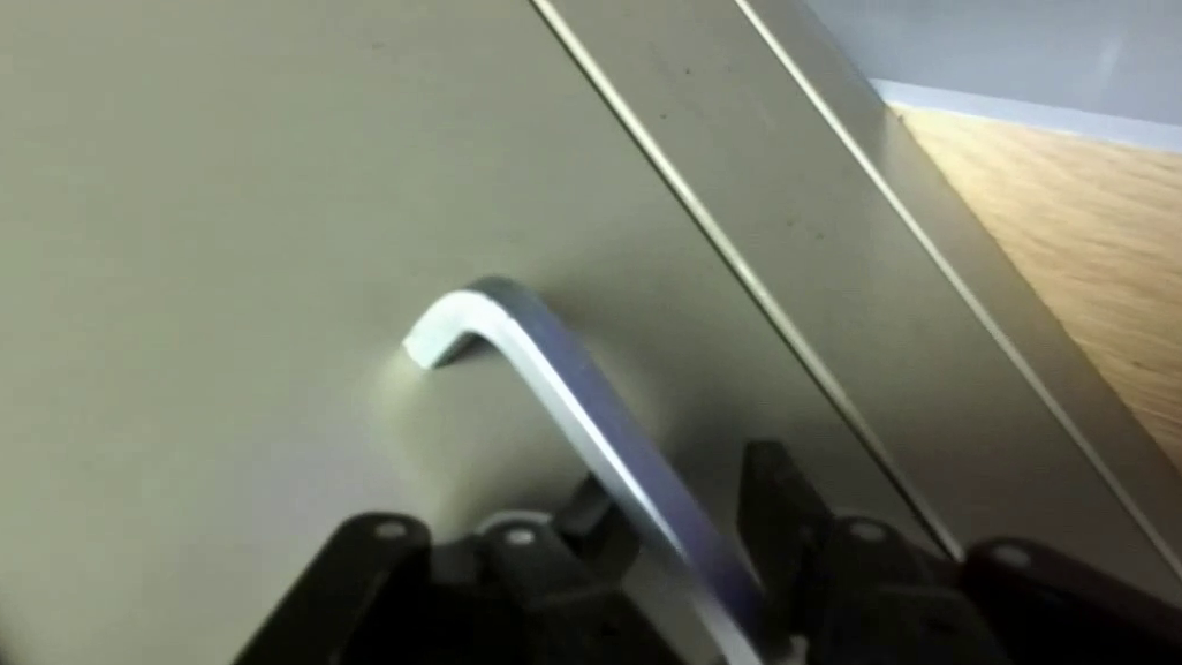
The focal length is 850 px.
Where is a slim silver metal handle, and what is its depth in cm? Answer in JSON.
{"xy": [497, 312], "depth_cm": 14.2}
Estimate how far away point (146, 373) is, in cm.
14.0
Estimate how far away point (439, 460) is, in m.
0.16
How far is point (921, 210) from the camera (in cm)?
29.8
